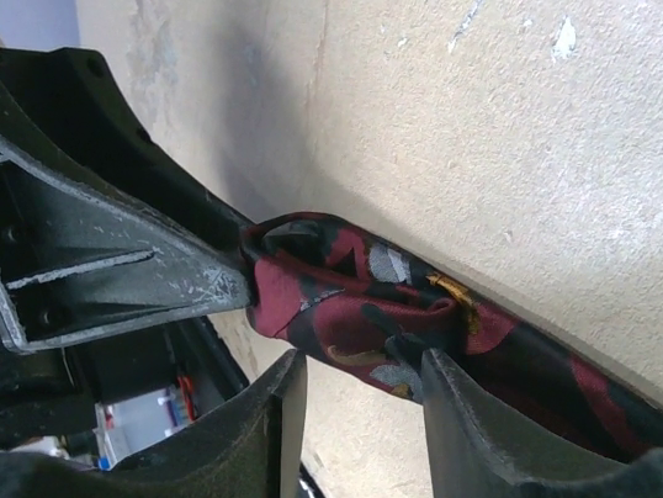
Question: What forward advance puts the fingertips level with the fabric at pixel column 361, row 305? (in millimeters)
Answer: 15 millimeters

